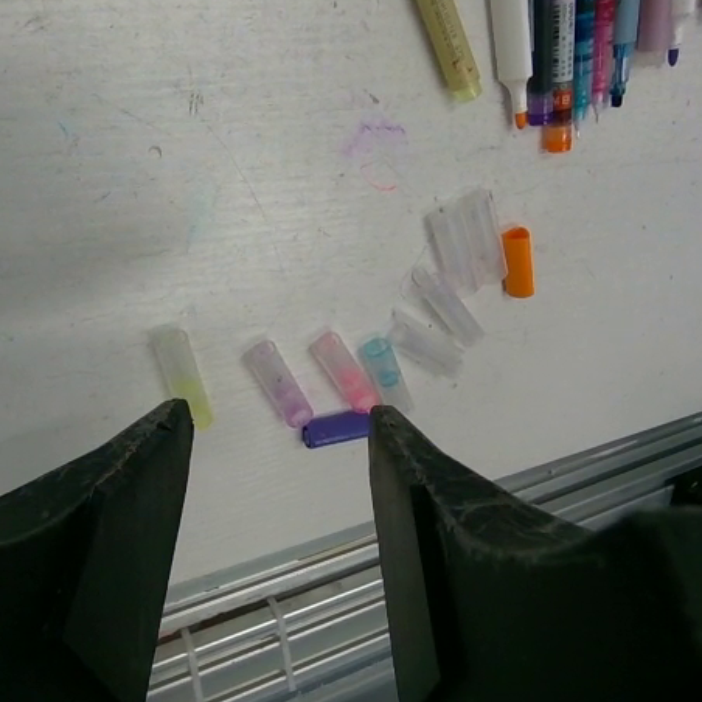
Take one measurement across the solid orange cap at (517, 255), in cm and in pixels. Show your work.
Real size ~ 3.3 cm
Edge pixels: (515, 225), (520, 298)
Apparent size = sqrt((520 - 515)**2 + (298 - 225)**2) = 73 px
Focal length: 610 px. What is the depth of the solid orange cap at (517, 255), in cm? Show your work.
Depth = focal length * real size / apparent size = 610 * 3.3 / 73 = 27.6 cm
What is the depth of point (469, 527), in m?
0.073
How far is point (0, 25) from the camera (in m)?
0.168
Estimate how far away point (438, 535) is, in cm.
7.5
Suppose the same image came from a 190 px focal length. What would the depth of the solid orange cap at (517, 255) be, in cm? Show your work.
Depth = focal length * real size / apparent size = 190 * 3.3 / 73 = 8.6 cm
